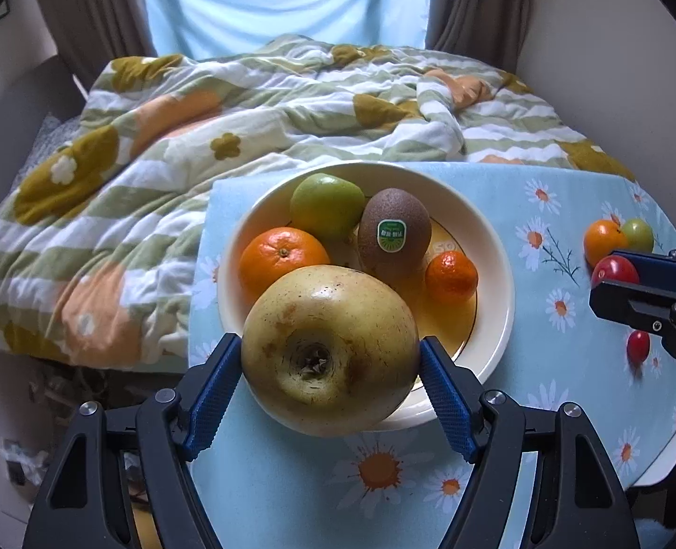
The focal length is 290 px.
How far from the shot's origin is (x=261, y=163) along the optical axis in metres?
0.545

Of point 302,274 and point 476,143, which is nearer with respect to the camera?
point 302,274

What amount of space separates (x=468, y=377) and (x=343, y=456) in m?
0.115

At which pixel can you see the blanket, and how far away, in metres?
(240, 116), 0.557 metres

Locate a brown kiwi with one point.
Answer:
(394,231)

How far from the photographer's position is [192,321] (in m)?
0.196

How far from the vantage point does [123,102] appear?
1.865 feet

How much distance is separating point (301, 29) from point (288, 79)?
65.8cm

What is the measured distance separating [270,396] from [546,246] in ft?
0.908

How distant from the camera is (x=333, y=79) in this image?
765 millimetres

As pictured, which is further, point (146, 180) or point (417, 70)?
point (417, 70)

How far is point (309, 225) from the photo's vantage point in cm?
19.3

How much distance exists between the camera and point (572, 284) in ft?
0.694

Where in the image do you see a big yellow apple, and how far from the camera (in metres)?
(329, 351), 0.087 metres

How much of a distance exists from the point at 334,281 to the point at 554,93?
1363 millimetres

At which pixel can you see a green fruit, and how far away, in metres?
(327, 205), 0.188 metres

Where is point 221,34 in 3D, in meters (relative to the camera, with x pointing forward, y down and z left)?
(0.909, -1.100, 0.531)

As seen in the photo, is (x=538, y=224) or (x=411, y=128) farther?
(x=411, y=128)

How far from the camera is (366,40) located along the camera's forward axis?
1.061m

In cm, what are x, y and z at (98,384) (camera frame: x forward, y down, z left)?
(60.5, 34.6, 71.9)

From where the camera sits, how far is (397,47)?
0.901 metres
